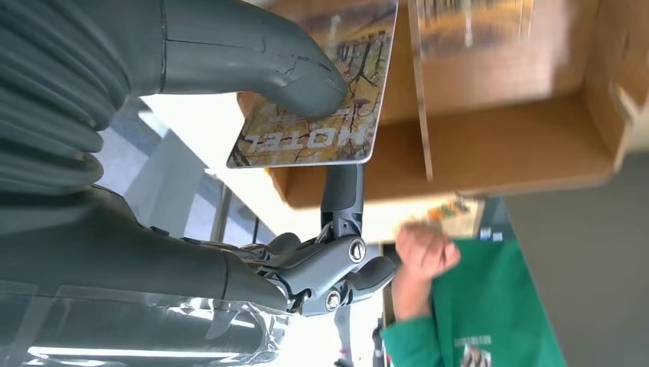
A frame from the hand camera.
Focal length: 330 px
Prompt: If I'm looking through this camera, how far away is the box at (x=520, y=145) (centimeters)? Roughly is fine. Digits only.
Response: 22

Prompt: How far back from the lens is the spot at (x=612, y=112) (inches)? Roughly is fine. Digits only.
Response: 7

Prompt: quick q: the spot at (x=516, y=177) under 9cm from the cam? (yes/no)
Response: No

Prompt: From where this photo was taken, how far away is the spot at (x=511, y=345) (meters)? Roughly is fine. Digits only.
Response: 0.70

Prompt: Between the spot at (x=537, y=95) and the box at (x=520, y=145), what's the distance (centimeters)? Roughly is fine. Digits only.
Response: 4

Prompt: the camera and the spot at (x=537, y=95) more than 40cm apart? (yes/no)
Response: No

